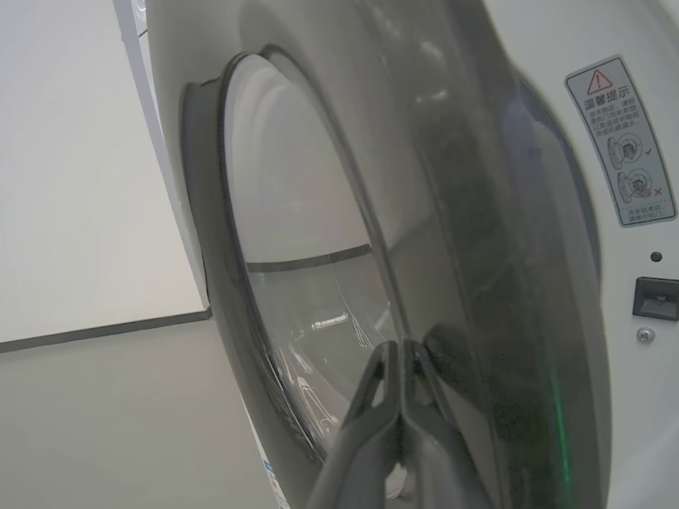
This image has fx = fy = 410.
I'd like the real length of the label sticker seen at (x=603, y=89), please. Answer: About 7.4 cm
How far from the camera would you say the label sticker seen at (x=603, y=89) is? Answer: About 17.9 cm
